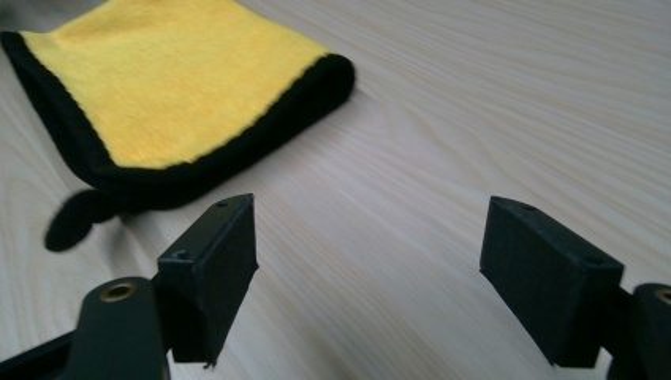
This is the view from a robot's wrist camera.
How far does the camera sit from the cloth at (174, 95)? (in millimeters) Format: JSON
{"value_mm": 216}
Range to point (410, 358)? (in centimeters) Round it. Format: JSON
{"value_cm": 12}
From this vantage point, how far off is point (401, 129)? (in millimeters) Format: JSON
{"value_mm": 196}
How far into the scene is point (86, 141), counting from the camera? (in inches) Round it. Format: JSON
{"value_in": 7}
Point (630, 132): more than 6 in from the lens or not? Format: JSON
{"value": true}
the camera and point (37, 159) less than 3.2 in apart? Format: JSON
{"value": false}
